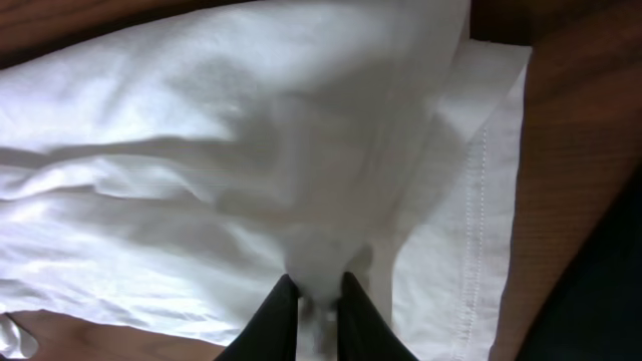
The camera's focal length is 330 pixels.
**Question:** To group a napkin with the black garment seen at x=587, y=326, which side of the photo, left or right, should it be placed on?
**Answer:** right

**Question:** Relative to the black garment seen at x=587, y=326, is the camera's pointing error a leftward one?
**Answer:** yes

